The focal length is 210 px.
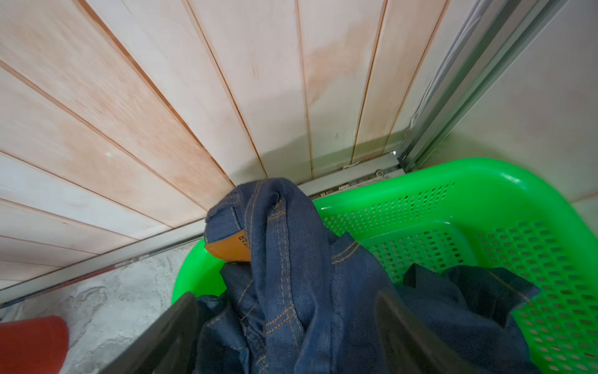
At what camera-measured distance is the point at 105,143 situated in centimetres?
18.9

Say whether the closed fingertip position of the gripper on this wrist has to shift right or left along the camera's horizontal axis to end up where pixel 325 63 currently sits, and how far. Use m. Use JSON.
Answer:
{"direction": "right", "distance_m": 0.033}

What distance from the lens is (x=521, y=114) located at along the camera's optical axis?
0.644 feet

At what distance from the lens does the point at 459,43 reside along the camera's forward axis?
210 millimetres

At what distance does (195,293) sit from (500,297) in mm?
314

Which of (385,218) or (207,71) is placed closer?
(207,71)

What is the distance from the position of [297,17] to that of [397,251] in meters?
0.28

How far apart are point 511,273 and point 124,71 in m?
0.39

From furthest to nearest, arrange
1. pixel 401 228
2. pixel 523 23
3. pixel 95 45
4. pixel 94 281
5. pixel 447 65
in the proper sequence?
pixel 94 281, pixel 401 228, pixel 447 65, pixel 523 23, pixel 95 45

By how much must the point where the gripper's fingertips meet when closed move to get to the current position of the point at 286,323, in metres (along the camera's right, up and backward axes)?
(-0.002, -0.050, -0.067)

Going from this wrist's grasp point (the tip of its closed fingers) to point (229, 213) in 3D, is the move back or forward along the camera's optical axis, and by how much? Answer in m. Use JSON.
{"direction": "forward", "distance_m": 0.122}

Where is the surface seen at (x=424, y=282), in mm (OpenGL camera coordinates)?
(161, -108, -247)

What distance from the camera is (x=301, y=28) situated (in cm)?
15.9

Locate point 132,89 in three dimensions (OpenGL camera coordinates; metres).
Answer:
(-0.118, 0.067, -0.158)

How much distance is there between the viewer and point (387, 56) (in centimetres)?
20.3

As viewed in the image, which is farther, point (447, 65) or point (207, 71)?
point (447, 65)

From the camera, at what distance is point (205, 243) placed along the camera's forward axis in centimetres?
22.6

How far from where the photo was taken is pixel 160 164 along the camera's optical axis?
229 mm

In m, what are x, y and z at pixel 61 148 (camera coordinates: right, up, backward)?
(-0.195, 0.029, -0.180)

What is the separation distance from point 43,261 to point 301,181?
0.41m

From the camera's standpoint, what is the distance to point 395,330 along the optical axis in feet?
0.26

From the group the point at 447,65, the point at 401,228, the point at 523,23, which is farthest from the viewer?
the point at 401,228

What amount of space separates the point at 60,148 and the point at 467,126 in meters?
0.42

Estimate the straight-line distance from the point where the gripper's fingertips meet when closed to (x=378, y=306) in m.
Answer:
0.04

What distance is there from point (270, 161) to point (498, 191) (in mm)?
256

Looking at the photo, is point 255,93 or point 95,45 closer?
point 95,45

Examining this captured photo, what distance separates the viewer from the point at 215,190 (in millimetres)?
297
